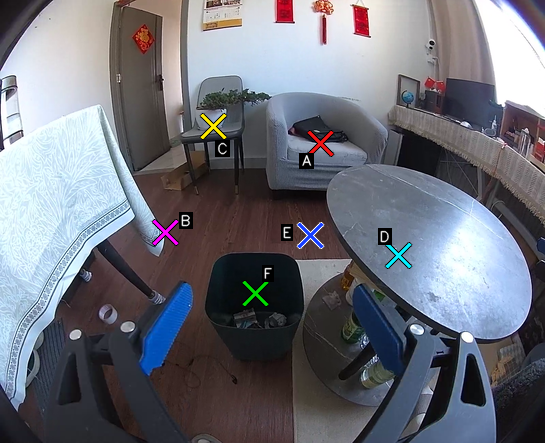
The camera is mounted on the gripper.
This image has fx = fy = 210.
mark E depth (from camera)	1046 mm
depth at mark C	1256 mm
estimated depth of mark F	646 mm
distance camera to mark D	214 mm
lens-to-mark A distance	1190 mm
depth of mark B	1069 mm
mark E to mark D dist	834 mm
